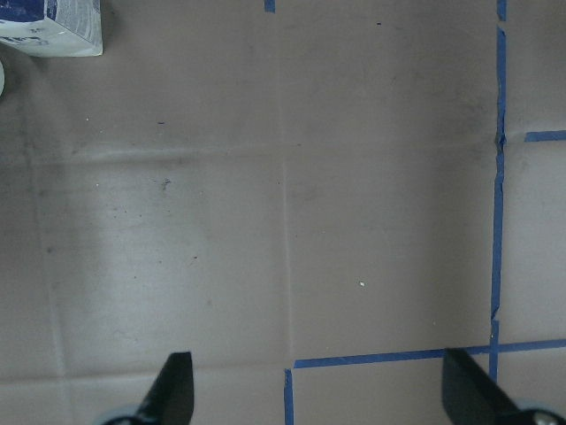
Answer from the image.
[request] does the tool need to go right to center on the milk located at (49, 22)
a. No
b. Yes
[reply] a
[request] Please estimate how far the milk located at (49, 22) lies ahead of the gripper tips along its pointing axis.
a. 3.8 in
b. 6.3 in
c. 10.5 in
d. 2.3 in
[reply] b
